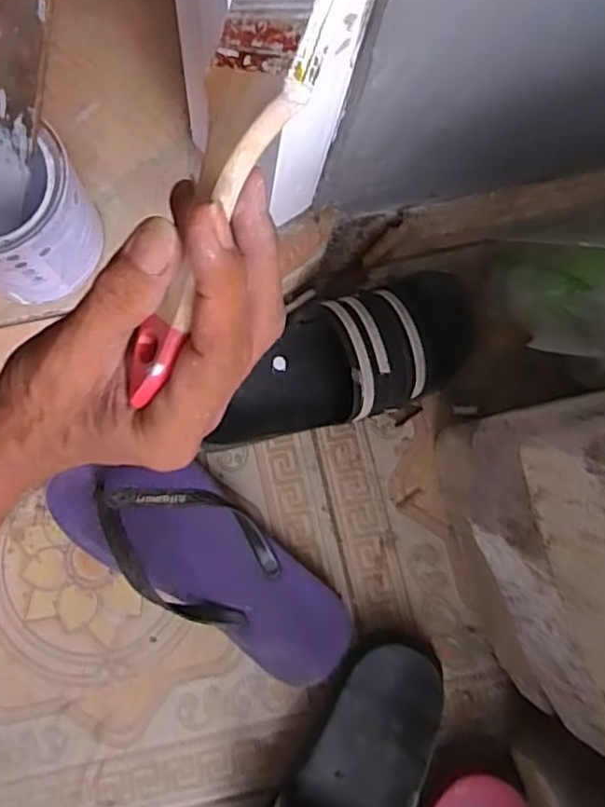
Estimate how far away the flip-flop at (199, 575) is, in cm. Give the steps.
Endpoints: (70, 471), (333, 673)
Actual size ≈ 26.3 cm
Apparent size = √((333 - 70)² + (673 - 471)²) = 332 px
Focal length ≈ 650 px
Distance from the camera = focal length × actual size / apparent size = 650 × 26.3 / 332 = 51.5 cm
